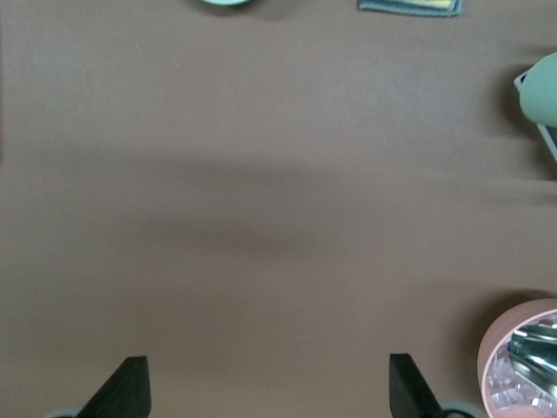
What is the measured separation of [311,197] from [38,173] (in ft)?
1.273

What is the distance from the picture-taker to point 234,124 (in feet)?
1.783

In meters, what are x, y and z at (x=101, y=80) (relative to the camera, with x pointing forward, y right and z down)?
(0.553, -0.236, -0.171)

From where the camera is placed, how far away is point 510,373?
51.9cm

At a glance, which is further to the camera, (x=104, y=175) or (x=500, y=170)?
(x=104, y=175)

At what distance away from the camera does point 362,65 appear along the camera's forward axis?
50.9cm

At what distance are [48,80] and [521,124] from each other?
2.047ft

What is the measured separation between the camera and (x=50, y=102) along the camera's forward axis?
22.35 inches

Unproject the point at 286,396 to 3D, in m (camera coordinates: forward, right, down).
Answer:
(0.615, 0.013, 0.285)

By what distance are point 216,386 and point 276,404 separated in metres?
0.096

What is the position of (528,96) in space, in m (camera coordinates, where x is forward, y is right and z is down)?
(0.437, 0.277, -0.125)

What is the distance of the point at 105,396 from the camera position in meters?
0.121

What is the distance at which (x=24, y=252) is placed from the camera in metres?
0.618

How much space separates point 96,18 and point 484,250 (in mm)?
597

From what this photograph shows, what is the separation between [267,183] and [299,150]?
0.062 metres

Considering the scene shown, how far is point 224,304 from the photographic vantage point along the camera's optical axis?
1.959ft

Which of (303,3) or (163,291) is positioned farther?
(163,291)

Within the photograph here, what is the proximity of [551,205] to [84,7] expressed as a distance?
660 mm

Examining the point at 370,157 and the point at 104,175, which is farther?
the point at 104,175

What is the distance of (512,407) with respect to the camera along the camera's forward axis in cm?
51.9

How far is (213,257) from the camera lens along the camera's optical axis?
0.584m
